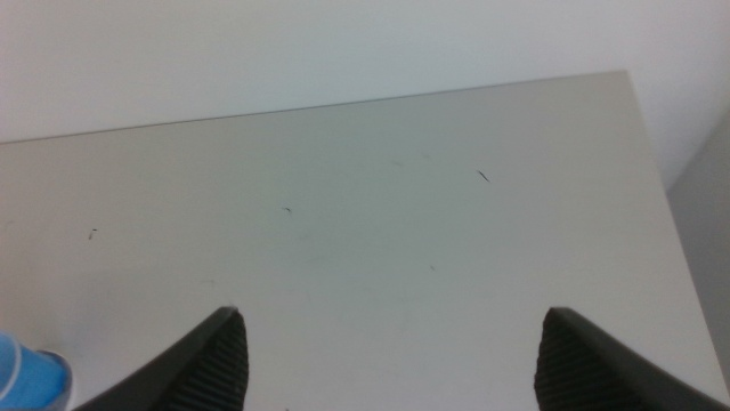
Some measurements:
Measure how far point <697, 303> and point <350, 355> are from each other. In inches, please. A rough figure will do. Number only.
Answer:
12
Measure how far point <671, 344> and point <181, 328> are from each other. In inches, please. A rough figure will do. Number only.
Answer:
18
Measure how far point <621, 231> and point <534, 102> are from each other. In inches, please. A rough figure will do. Number only.
Answer:
7
Which lies at the greater depth: point <350, 355> or point <534, 102>?
Answer:
point <534, 102>
From the viewpoint of this shot, is point <671, 344> under 11 inches away?
Answer:
no
Tell me the distance from the viewpoint to point <697, 303>. In inches, please. A rough figure will do. Number only.
Answer:
17
